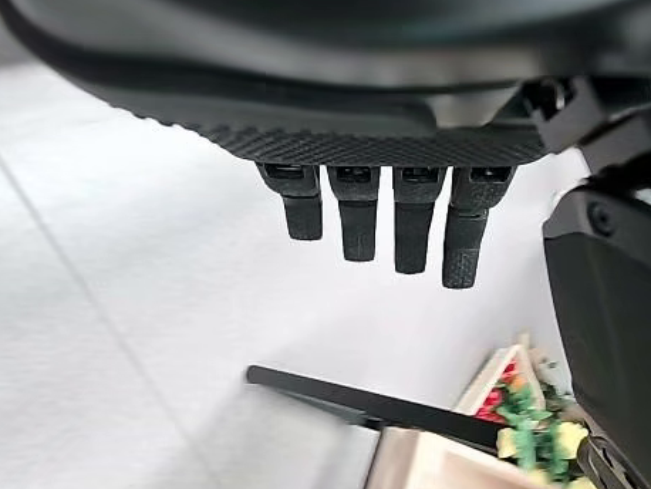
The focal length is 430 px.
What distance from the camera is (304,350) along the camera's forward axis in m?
0.832

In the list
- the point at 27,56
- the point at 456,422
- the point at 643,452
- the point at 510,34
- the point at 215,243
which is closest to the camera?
the point at 510,34

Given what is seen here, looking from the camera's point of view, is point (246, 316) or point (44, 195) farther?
point (246, 316)

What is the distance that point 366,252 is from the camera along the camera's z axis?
0.167 m

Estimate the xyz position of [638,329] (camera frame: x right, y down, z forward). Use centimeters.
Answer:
(5.0, 1.3, 6.3)

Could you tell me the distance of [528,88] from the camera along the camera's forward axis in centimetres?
5.9

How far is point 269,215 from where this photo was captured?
2.635ft

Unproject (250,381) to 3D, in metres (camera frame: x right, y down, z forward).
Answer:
(-0.125, 0.231, 0.724)

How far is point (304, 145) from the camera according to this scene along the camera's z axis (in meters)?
0.085

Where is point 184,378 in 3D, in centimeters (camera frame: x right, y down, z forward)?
(-21.7, 20.8, 67.9)

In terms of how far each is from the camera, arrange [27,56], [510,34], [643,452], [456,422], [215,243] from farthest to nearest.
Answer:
[215,243]
[27,56]
[456,422]
[643,452]
[510,34]

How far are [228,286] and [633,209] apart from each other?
0.715m

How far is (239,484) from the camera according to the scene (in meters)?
0.720

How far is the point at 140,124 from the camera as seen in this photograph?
672mm

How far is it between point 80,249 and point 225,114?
625 millimetres

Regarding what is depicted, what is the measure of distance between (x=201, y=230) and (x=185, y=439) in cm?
32.6

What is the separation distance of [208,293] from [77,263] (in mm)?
180

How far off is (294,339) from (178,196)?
32.1 cm

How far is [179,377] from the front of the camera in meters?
0.674

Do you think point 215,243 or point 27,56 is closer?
point 27,56

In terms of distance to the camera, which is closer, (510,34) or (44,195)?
(510,34)

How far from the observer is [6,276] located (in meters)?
0.561

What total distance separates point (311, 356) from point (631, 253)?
32.11 inches
